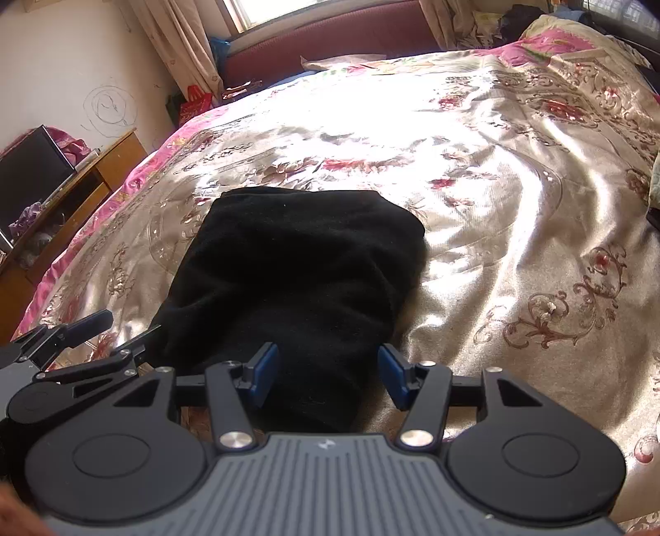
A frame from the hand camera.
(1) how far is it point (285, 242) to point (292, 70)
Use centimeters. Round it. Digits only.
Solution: 225
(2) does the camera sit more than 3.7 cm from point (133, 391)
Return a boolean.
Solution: true
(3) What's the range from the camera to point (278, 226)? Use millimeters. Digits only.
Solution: 278
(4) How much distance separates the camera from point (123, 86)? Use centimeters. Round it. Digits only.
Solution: 170
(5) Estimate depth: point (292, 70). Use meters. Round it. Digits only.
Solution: 1.91
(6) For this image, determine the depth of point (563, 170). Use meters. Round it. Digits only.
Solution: 0.31
